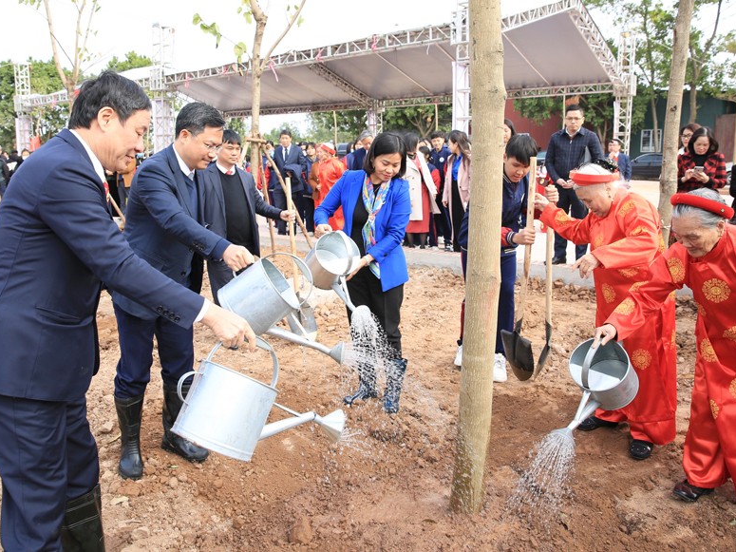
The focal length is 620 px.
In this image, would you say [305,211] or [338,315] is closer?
[338,315]

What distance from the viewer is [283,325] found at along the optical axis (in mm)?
5489

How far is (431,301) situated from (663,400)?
3205mm

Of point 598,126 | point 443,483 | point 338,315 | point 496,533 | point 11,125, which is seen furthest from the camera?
point 11,125

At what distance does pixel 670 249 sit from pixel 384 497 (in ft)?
5.71

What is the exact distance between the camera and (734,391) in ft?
8.89

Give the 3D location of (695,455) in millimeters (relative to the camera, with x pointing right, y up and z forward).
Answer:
(1512, -828, 2838)

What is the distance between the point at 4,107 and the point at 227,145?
124 feet

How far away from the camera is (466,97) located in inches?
430

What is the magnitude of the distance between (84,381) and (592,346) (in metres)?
2.04

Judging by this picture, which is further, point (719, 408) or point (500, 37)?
point (719, 408)

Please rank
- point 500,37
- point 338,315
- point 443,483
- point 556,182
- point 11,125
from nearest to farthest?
point 500,37 < point 443,483 < point 338,315 < point 556,182 < point 11,125

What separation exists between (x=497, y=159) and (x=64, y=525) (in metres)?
2.00

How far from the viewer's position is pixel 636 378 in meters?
2.70

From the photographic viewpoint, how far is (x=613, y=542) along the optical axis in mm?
2561

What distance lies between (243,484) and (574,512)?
153cm

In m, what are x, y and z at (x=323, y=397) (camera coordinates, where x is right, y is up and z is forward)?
(-0.28, -0.77, 3.89)

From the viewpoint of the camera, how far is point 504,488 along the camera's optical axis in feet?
9.52

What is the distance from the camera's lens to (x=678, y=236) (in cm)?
261

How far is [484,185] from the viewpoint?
7.47 feet

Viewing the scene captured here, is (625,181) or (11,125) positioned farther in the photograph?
(11,125)

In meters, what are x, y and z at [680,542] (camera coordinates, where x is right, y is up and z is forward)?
(1.29, -1.10, 2.55)

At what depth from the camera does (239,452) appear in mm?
2096
